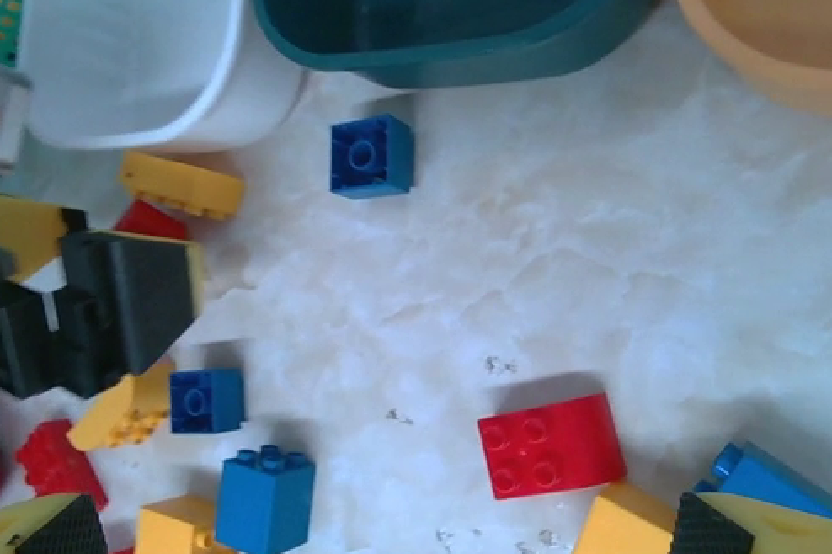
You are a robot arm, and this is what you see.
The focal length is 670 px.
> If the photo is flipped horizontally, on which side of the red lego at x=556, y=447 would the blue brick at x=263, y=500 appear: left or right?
right
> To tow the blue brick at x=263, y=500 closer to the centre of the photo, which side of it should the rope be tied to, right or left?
right
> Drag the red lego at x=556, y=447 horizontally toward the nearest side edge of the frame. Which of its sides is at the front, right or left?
right
